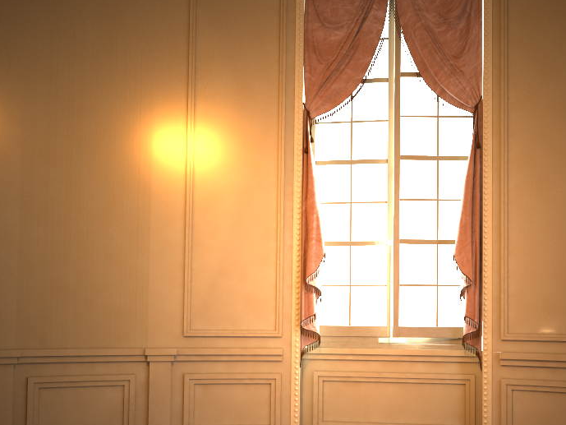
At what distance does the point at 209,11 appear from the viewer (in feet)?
18.2

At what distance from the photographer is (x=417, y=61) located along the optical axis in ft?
17.7

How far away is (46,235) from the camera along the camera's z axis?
5.00 m

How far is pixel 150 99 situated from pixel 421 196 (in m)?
2.06

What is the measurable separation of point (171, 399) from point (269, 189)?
1.65 metres

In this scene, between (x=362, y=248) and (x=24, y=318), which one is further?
(x=362, y=248)

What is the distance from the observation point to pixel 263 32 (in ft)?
18.3

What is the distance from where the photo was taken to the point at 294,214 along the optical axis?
17.6 feet

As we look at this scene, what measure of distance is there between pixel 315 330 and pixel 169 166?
1564 millimetres

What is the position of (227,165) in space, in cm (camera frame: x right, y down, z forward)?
(-40, -33, 540)

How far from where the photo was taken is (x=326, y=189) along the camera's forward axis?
5620mm

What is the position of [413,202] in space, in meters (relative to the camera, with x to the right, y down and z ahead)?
(0.96, -0.07, 5.34)

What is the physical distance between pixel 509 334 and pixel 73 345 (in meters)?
2.95

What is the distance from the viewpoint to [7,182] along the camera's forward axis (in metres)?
4.93

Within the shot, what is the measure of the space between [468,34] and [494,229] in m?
1.40

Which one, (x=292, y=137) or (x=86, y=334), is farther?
(x=292, y=137)

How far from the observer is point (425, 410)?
519cm

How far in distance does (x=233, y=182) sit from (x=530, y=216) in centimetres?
212

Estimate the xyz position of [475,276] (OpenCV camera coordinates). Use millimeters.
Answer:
(1328, 438, 4935)

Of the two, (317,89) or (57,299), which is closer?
(57,299)

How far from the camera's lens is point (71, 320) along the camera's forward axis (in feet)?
16.4
